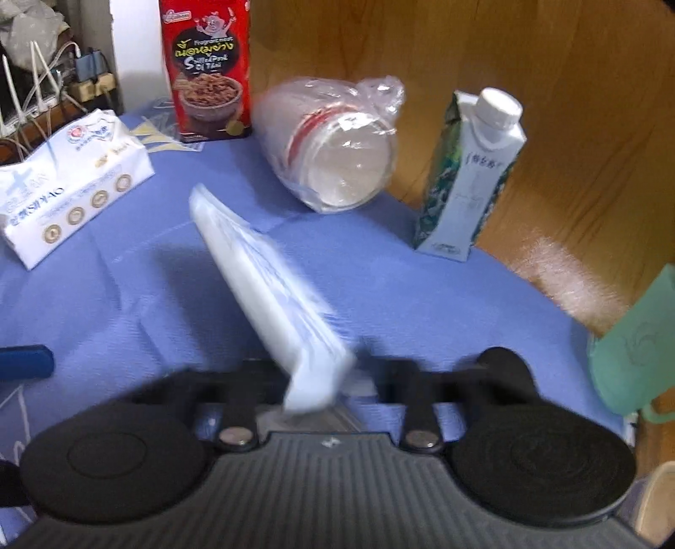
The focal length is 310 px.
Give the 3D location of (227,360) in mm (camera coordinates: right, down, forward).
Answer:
(-57, 51, 163)

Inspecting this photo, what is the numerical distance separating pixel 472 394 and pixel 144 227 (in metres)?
0.252

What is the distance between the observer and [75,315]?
0.161 meters

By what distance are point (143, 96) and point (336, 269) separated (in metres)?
0.605

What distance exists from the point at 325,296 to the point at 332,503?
0.544 feet

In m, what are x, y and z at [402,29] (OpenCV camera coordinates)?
(0.074, -0.242, 0.242)

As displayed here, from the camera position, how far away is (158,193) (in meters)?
0.253

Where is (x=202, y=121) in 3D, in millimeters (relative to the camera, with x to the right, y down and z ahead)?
(-149, -172, 315)

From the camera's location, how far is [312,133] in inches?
8.43

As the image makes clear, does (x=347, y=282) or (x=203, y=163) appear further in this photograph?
(x=203, y=163)

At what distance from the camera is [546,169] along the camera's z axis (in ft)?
0.749

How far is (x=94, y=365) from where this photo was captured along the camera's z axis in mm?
143

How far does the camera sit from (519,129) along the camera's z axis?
0.164 metres

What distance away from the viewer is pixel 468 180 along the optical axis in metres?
0.191

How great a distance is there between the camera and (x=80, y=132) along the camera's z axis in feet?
0.634

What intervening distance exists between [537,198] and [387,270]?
174 mm

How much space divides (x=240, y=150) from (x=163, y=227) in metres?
0.134

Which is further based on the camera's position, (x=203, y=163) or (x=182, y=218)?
(x=203, y=163)

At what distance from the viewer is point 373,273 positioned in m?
0.222

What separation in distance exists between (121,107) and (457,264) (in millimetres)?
663

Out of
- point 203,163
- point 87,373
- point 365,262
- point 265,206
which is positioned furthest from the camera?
point 203,163

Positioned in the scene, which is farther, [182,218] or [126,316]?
[182,218]

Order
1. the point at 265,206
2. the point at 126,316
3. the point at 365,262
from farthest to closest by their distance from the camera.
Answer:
the point at 265,206, the point at 365,262, the point at 126,316
